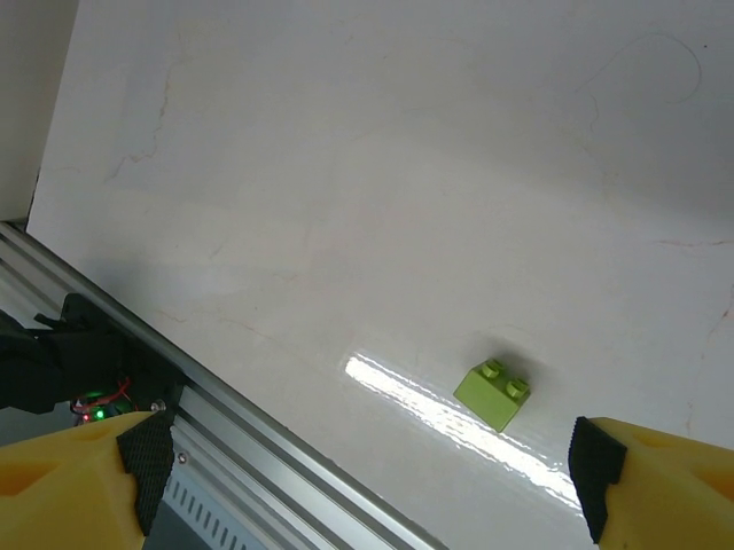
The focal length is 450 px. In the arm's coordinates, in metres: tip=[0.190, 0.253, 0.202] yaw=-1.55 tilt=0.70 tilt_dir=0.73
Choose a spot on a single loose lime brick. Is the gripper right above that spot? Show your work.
Single loose lime brick: pixel (493, 393)
Where the gripper would land: (527, 348)
Error right in the picture ≈ -0.012 m
Error up in the picture ≈ -0.022 m
Picture right, in the arm's axes = (cos(yaw), sin(yaw)) = (cos(-1.55), sin(-1.55)) = (0.021, -1.000)
Picture up, in the arm's axes = (-sin(yaw), cos(yaw)) = (1.000, 0.021)
Move = error right * picture right + error up * picture up = -0.012 * (0.021, -1.000) + (-0.022) * (1.000, 0.021) = (-0.022, 0.012) m
Goal = tip + move = (0.190, 0.253) + (-0.022, 0.012) = (0.168, 0.265) m
Length of the move = sqrt((-0.022)^2 + 0.012^2) = 0.025 m
Lined up (within 0.02 m)? 0.025 >= 0.02, so no
